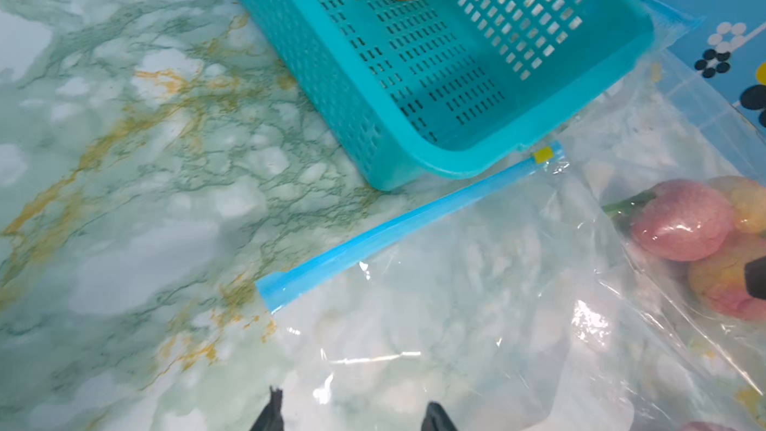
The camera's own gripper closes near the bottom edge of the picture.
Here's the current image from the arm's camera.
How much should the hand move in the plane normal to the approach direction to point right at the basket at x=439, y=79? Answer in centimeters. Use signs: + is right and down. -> (+8.8, -4.0)
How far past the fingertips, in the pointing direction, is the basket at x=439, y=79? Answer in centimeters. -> 29.8
